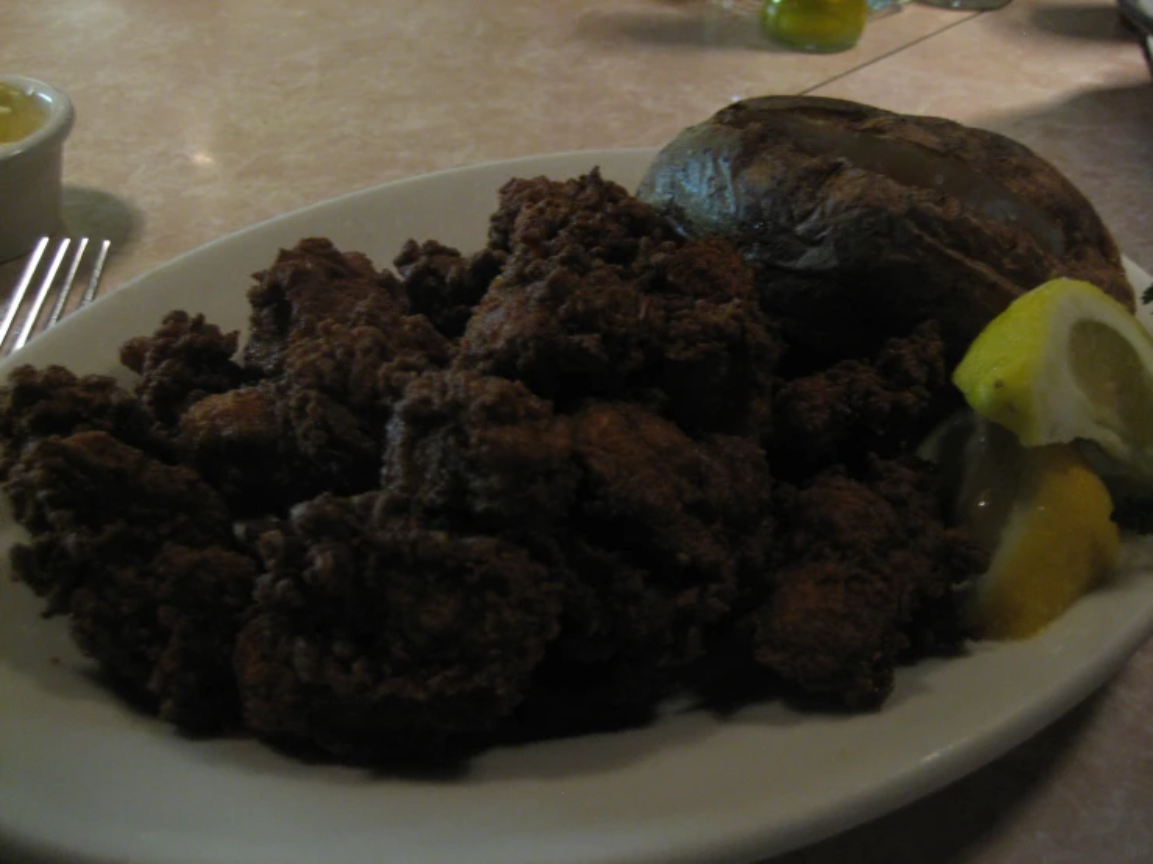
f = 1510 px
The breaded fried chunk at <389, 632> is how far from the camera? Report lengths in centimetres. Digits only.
27.5
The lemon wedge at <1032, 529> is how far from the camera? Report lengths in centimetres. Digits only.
29.7
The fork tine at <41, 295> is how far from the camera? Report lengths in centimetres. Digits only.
44.0
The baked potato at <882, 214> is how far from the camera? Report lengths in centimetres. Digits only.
32.0
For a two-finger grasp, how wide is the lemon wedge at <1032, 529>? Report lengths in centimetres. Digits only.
2.7
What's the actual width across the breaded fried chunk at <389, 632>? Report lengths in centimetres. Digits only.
4.8
